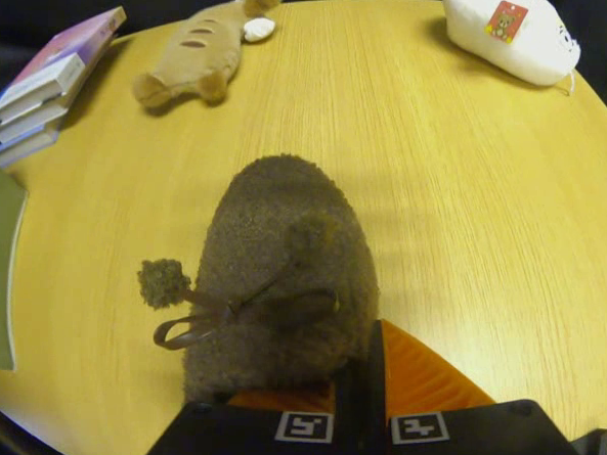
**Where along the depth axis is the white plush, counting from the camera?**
The camera is 21.8 centimetres from the white plush.

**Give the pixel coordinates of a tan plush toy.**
(x=200, y=53)

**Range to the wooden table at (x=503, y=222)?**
Roughly 23.7 centimetres.

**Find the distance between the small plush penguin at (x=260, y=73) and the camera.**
I'd need a view that shows the small plush penguin, and this one doesn't.

